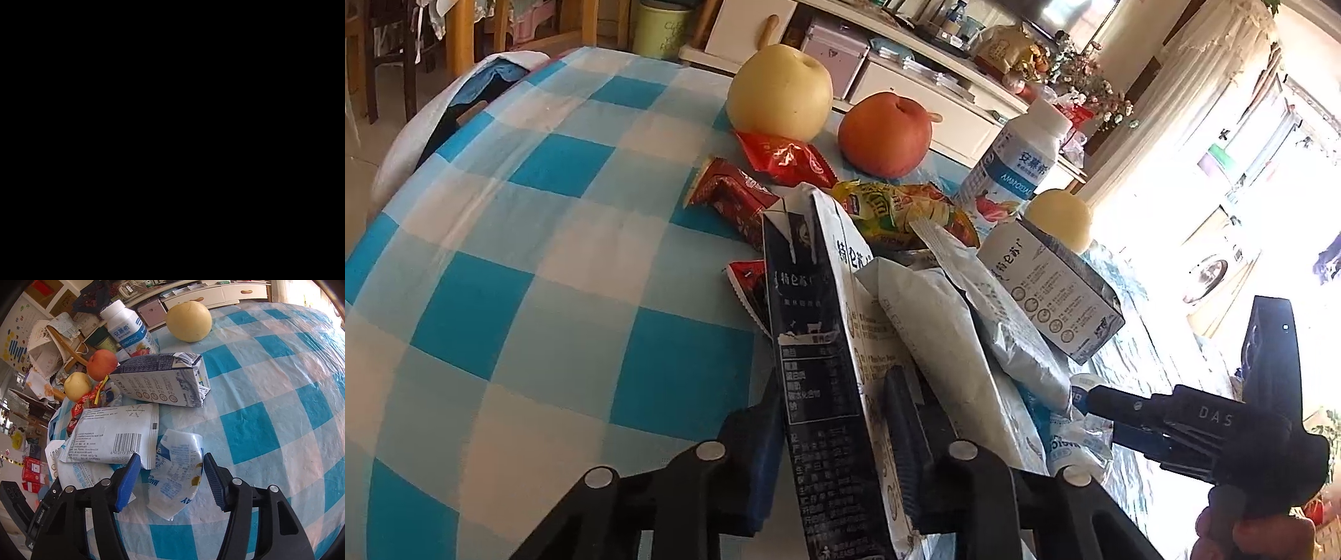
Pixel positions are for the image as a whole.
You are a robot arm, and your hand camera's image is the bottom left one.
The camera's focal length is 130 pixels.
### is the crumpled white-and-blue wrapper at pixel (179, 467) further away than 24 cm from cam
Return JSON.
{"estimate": false}

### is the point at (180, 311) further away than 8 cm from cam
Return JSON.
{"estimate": true}

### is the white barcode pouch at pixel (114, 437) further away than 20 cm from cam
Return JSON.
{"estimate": false}

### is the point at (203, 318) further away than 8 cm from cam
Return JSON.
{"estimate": true}

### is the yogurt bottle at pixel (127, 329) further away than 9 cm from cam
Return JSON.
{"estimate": true}

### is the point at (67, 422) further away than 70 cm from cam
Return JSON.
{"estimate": false}

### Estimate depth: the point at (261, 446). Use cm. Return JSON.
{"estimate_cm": 11.4}

